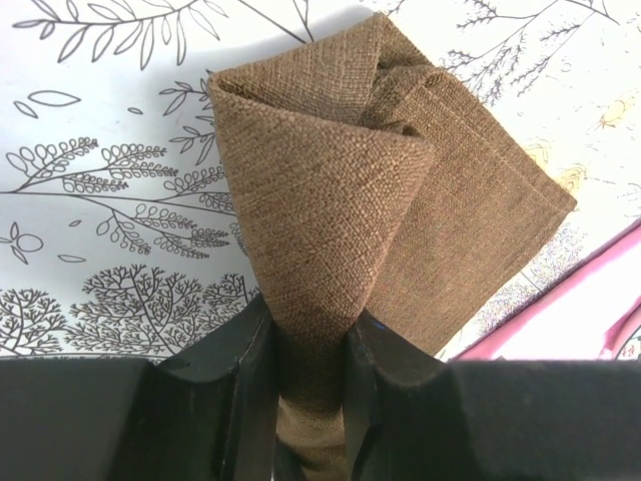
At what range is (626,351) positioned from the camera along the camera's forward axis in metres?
0.39

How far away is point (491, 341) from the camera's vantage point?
0.860ft

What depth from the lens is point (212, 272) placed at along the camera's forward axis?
13.3cm

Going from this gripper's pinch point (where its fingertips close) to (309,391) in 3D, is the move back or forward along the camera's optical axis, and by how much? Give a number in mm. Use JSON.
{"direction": "back", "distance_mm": 28}

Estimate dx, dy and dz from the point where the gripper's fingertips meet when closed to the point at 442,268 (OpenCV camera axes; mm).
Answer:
(63, -7, 38)

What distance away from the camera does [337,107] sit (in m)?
0.10

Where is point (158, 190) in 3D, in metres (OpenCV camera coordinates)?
(-0.042, -0.015, 0.107)

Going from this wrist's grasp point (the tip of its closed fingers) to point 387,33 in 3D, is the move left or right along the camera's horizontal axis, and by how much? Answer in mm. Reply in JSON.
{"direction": "right", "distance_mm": 22}

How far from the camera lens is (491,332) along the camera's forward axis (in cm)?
26.5

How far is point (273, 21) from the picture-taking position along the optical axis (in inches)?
3.67

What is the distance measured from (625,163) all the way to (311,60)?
0.635 ft

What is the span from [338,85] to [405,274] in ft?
0.32

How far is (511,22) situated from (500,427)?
13.2 cm

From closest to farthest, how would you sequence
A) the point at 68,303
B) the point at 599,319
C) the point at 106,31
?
the point at 106,31 → the point at 68,303 → the point at 599,319

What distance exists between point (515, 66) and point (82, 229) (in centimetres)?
14.5

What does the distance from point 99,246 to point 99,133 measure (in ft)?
0.11

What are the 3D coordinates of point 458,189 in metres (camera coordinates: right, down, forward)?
(0.058, -0.022, 0.157)

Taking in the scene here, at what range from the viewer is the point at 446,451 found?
1.28 inches

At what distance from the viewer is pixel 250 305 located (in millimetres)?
115

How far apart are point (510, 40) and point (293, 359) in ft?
0.40

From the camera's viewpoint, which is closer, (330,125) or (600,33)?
(330,125)

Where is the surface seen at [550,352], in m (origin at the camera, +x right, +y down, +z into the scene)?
(0.200, 0.091, 0.328)

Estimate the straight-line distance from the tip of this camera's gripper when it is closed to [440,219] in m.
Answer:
0.06

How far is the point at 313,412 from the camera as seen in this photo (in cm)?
12.7

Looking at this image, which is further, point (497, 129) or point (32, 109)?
point (497, 129)

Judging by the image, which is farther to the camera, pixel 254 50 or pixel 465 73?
pixel 465 73

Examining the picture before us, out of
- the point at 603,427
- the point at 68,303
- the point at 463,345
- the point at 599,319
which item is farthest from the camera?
the point at 599,319
